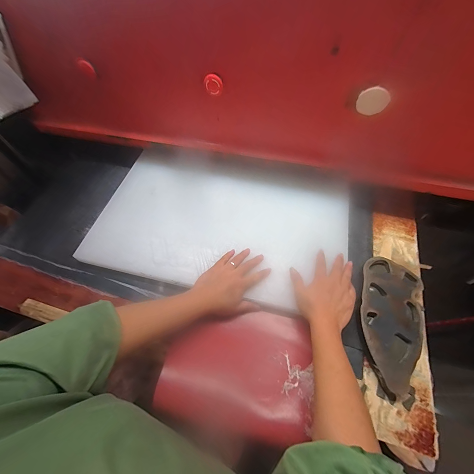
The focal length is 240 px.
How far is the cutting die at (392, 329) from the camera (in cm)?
45.6
